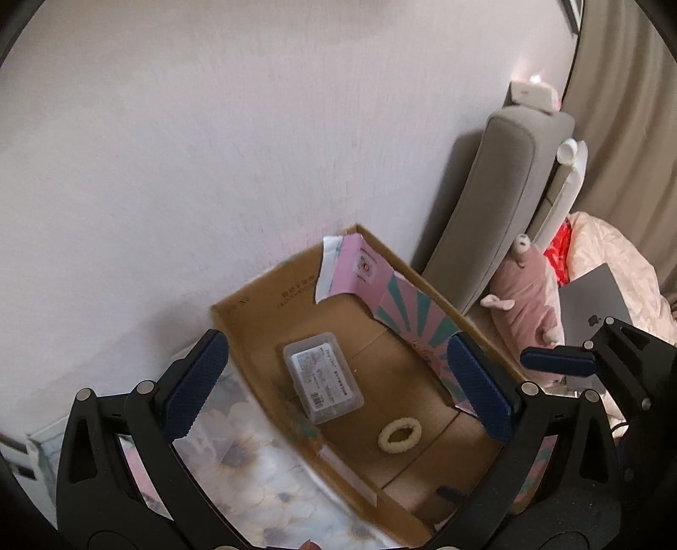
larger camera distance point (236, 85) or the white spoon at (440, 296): not in this picture
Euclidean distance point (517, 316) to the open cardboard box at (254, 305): 51.9 cm
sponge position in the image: sponge not visible
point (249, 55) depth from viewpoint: 10.2 cm
